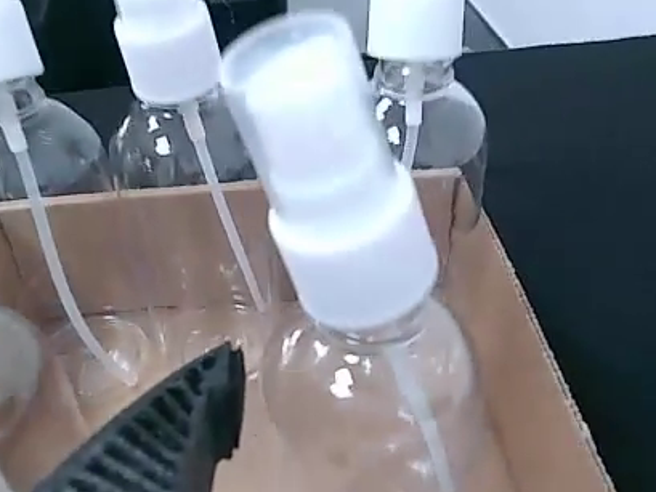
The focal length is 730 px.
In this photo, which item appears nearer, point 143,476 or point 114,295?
point 143,476

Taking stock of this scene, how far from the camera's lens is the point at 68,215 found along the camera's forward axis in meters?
0.227

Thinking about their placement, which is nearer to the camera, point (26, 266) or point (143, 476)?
point (143, 476)

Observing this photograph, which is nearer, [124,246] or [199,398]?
[199,398]

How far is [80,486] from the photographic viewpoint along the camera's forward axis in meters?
0.090

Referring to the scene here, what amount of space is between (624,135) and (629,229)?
67 mm

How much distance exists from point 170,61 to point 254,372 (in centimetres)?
10.9

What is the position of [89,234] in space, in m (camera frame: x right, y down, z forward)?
(-0.076, -0.004, 0.233)

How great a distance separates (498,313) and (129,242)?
119mm

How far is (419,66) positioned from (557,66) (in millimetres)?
223

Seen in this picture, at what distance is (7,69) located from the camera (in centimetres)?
17.4

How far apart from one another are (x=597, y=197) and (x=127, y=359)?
0.659ft

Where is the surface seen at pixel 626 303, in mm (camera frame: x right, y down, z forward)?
(108, 21, 266)

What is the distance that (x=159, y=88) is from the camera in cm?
19.3

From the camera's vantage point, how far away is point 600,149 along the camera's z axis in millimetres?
333

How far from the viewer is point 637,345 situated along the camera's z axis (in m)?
0.253

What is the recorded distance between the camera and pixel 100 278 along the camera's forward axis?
0.249 meters

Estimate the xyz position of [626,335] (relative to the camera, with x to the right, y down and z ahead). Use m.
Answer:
(0.104, 0.031, 0.256)

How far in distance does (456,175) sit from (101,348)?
0.133 meters

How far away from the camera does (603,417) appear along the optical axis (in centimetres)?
23.3

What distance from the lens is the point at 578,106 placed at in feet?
1.182
